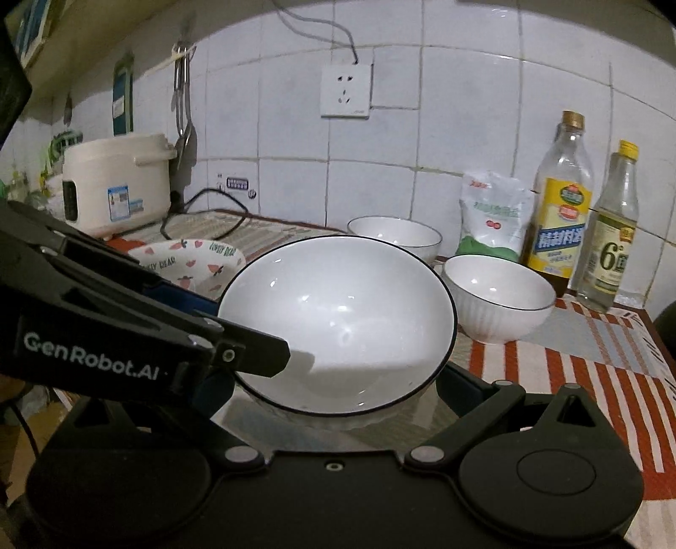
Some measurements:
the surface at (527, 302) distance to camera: 11 inches.
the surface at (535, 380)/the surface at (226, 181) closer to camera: The surface at (535, 380).
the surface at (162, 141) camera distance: 22 inches.
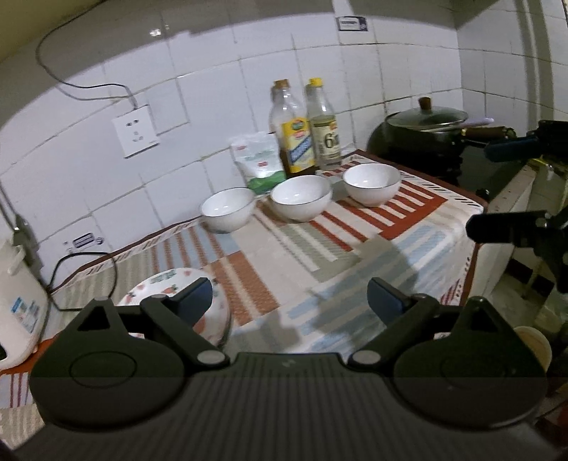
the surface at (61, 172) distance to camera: 17 inches.
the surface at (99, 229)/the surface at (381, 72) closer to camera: The surface at (99, 229).
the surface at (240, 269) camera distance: 17 inches.
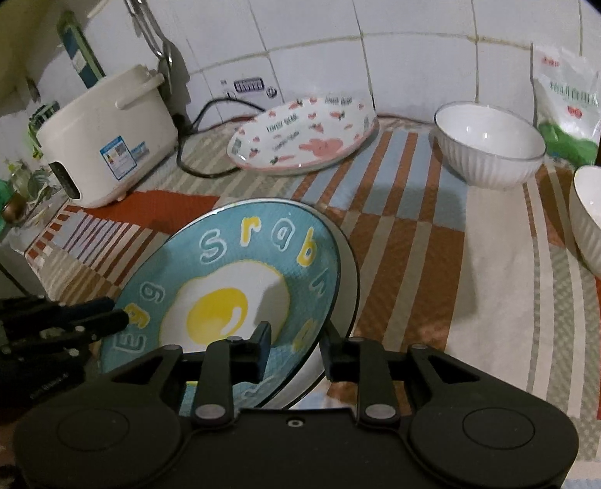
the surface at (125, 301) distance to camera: 8 inches.
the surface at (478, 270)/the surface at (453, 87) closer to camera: The surface at (478, 270).
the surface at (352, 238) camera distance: 10 inches.
